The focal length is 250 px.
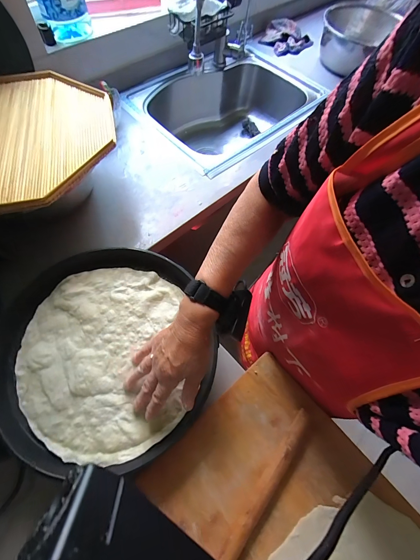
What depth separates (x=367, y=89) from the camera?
0.656 ft

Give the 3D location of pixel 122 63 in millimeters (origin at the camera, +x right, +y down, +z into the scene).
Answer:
(-268, -662, 726)

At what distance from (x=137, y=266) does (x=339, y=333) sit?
35.3 centimetres

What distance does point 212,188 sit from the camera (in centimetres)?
64.6

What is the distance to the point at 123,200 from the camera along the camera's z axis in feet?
1.919

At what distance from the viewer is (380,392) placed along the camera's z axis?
0.226m

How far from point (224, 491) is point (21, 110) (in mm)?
766

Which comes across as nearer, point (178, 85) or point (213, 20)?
point (213, 20)

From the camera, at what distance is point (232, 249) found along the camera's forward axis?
0.326 metres

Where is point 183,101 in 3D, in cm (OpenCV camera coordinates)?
(-10.0, -65.8, 89.3)

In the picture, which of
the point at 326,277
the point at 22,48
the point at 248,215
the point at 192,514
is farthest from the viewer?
the point at 22,48

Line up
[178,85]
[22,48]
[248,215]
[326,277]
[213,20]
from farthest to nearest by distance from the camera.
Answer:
[178,85], [213,20], [22,48], [248,215], [326,277]

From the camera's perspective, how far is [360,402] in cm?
25.2

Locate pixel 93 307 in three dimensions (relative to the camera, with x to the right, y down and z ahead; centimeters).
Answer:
(-20.4, 4.6, 43.1)

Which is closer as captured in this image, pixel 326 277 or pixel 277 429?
pixel 326 277

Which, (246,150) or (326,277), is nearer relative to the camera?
(326,277)

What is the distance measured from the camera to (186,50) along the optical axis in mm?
827

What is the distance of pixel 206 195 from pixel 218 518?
0.611m

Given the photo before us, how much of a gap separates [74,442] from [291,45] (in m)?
1.402

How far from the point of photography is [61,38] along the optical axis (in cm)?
59.7

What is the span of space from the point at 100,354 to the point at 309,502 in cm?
37.4

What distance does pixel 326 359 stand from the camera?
0.285 metres

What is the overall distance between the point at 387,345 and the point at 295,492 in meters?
0.308
